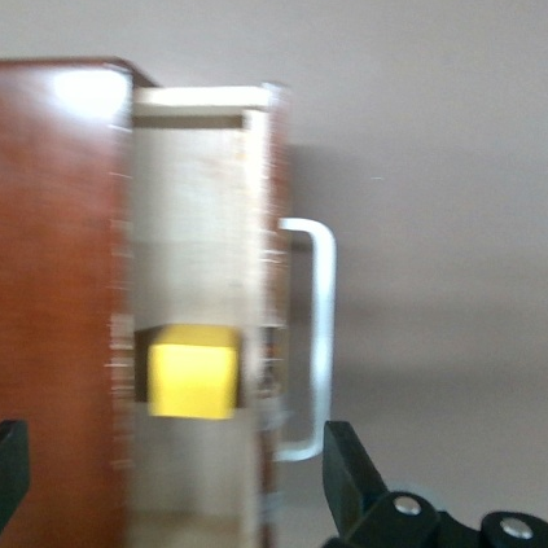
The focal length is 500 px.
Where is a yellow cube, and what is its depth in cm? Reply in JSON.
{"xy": [194, 359], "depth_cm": 31.6}
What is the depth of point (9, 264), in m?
0.287
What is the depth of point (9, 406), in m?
0.298
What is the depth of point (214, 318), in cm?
34.3
